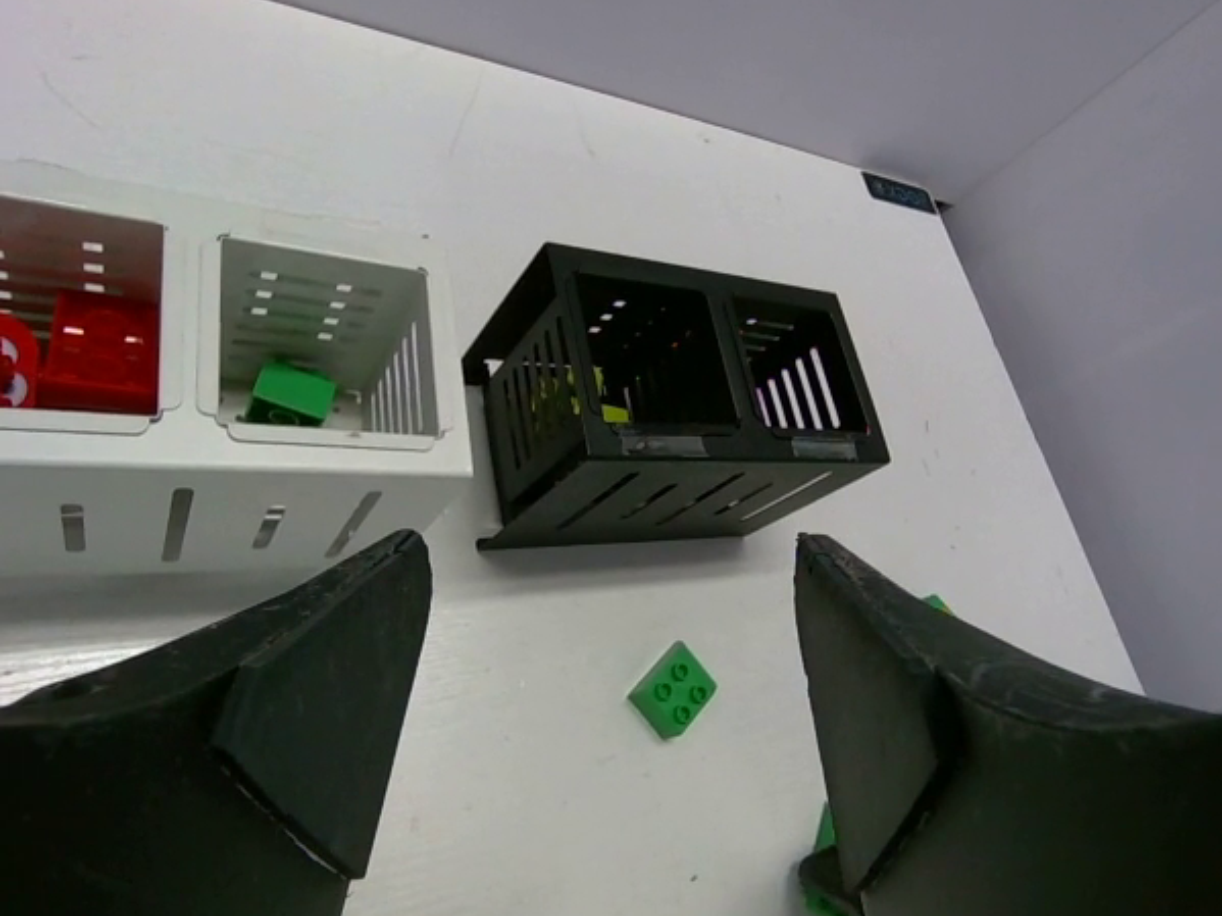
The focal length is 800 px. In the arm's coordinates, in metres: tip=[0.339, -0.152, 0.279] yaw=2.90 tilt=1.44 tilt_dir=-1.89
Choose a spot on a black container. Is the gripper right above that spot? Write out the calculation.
Black container: at (668, 402)
Where the gripper would land: (301, 763)
Error right in the picture ≈ 0.135 m
Error up in the picture ≈ 0.188 m
Picture right, in the arm's axes = (cos(yaw), sin(yaw)) = (cos(2.90), sin(2.90)) = (-0.971, 0.239)
Picture up, in the arm's axes = (-sin(yaw), cos(yaw)) = (-0.239, -0.971)
Move = error right × picture right + error up × picture up = 0.135 × (-0.971, 0.239) + 0.188 × (-0.239, -0.971) = (-0.176, -0.150) m
Target = tip + move = (0.339, -0.152) + (-0.176, -0.150) = (0.163, -0.302) m
Distance to move = √((-0.176)² + (-0.150)²) = 0.231 m
Lined up (within 0.02 m)? 0.231 ≥ 0.02, so no
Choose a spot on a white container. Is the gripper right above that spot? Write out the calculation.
White container: at (188, 488)
Where the gripper would land: (301, 763)
Error right in the picture ≈ -0.073 m
Error up in the picture ≈ 0.061 m
Picture right, in the arm's axes = (cos(yaw), sin(yaw)) = (cos(2.90), sin(2.90)) = (-0.971, 0.239)
Picture up, in the arm's axes = (-sin(yaw), cos(yaw)) = (-0.239, -0.971)
Move = error right × picture right + error up × picture up = -0.073 × (-0.971, 0.239) + 0.061 × (-0.239, -0.971) = (0.056, -0.077) m
Target = tip + move = (0.339, -0.152) + (0.056, -0.077) = (0.395, -0.229) m
Distance to move = √(0.056² + (-0.077)²) = 0.095 m
Lined up (within 0.02 m)? 0.095 ≥ 0.02, so no
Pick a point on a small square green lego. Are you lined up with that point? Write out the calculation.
Small square green lego: at (678, 688)
Where the gripper would land: (301, 763)
Error right in the picture ≈ 0.183 m
Error up in the picture ≈ 0.053 m
Picture right, in the arm's axes = (cos(yaw), sin(yaw)) = (cos(2.90), sin(2.90)) = (-0.971, 0.239)
Picture up, in the arm's axes = (-sin(yaw), cos(yaw)) = (-0.239, -0.971)
Move = error right × picture right + error up × picture up = 0.183 × (-0.971, 0.239) + 0.053 × (-0.239, -0.971) = (-0.190, -0.008) m
Target = tip + move = (0.339, -0.152) + (-0.190, -0.008) = (0.149, -0.160) m
Distance to move = √((-0.190)² + (-0.008)²) = 0.190 m
Lined up (within 0.02 m)? 0.190 ≥ 0.02, so no
